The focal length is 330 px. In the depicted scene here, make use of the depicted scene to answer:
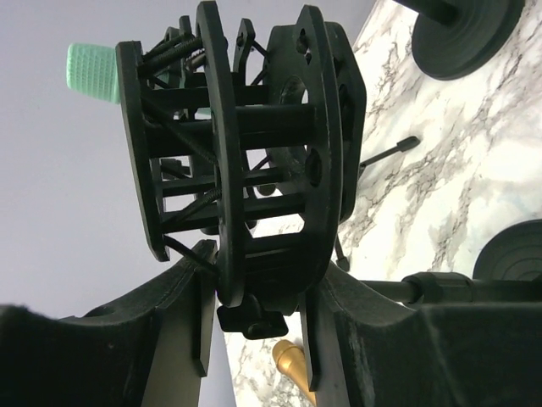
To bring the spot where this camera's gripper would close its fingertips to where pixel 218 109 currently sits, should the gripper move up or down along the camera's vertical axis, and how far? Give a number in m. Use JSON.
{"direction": "up", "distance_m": 0.042}

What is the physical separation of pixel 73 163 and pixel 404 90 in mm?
497

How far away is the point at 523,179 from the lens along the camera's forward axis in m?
0.273

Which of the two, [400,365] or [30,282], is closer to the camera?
[400,365]

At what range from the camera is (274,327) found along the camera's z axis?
0.404 feet

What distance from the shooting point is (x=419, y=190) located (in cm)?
36.6

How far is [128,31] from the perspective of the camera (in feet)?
1.354

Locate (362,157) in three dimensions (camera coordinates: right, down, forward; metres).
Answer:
(0.122, -0.066, 0.454)

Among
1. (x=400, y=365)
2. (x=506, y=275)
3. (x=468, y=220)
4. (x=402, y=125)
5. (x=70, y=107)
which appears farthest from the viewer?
(x=70, y=107)

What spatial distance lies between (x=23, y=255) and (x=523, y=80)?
31.77 inches

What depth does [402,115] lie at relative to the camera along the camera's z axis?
0.396m

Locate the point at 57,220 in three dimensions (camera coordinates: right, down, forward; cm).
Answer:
(-39.1, 2.7, 59.6)

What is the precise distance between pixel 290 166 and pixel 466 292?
0.144 metres

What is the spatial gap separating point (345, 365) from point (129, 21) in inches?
18.38

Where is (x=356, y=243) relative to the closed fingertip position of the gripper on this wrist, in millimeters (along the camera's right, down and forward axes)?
(120, 33, 303)

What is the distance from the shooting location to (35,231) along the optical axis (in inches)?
23.71

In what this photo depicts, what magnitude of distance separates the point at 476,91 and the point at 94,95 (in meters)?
0.346

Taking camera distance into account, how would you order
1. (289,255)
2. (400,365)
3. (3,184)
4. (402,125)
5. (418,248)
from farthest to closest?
1. (3,184)
2. (402,125)
3. (418,248)
4. (289,255)
5. (400,365)

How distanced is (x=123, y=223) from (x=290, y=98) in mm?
613

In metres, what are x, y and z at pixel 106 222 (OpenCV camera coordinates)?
(-0.319, 0.033, 0.632)

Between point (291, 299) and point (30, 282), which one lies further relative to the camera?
point (30, 282)

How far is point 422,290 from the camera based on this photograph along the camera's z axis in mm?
179

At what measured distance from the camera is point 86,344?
0.048m

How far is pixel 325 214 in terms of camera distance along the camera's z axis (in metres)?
0.092

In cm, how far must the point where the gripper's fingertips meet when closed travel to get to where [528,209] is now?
24.6

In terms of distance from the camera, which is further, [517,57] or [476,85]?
[476,85]

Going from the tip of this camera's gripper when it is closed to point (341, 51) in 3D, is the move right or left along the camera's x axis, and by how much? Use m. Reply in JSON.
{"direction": "right", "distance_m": 0.027}
